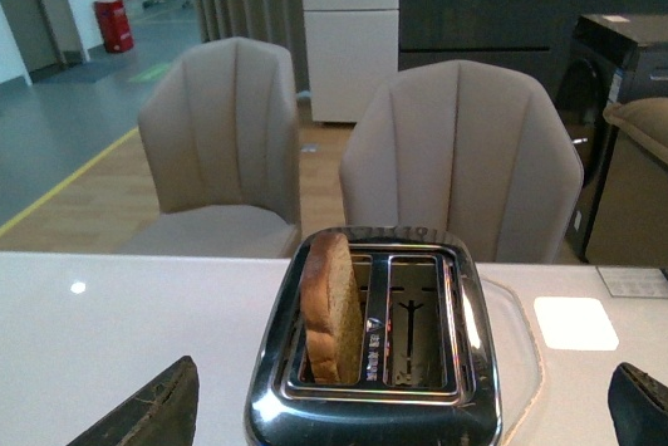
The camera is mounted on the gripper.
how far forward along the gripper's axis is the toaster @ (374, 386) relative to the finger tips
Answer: about 14.6 cm
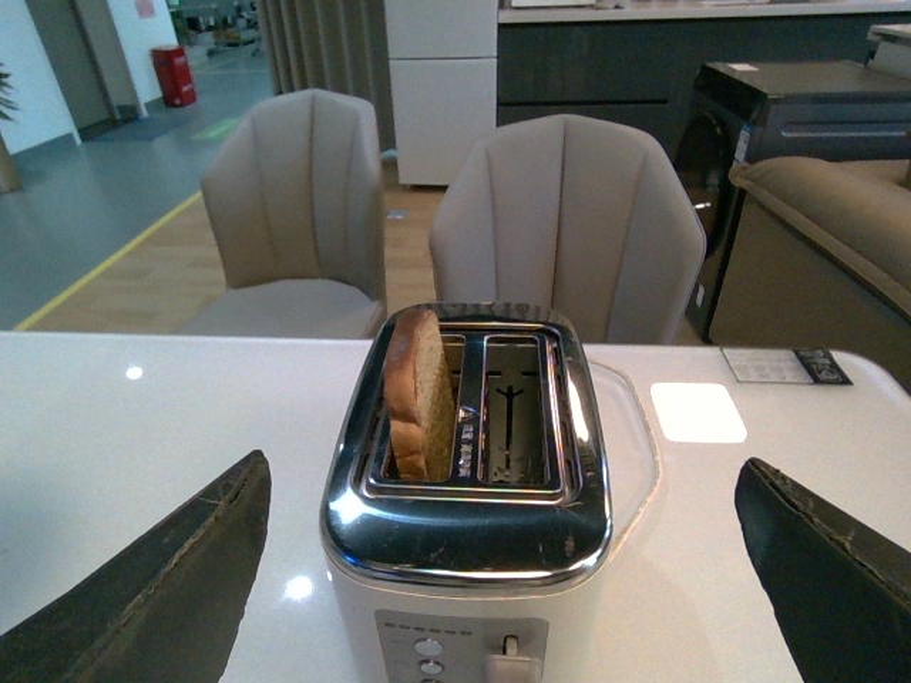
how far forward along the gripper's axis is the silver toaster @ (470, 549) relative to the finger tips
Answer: about 10.6 cm
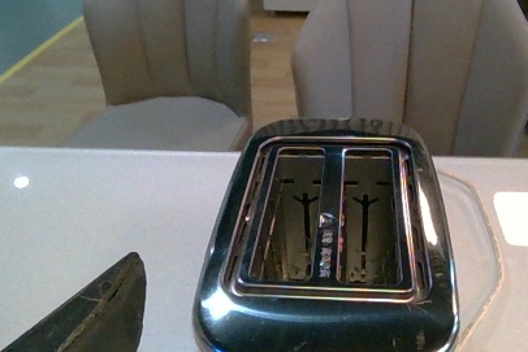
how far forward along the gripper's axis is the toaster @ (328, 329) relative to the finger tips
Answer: about 11.5 cm
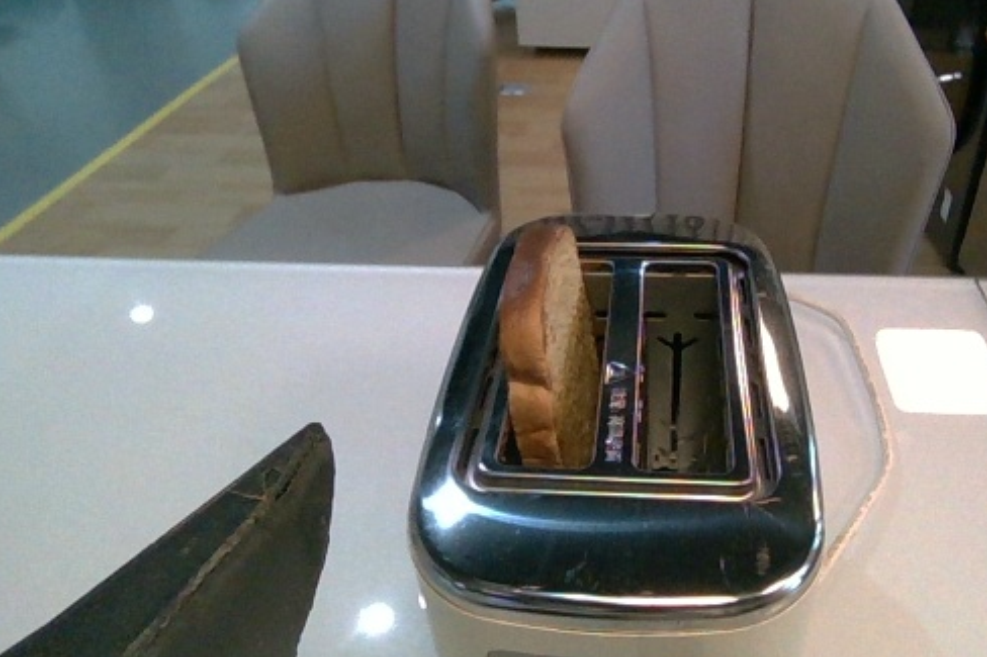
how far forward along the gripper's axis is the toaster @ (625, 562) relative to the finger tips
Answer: about 10.7 cm
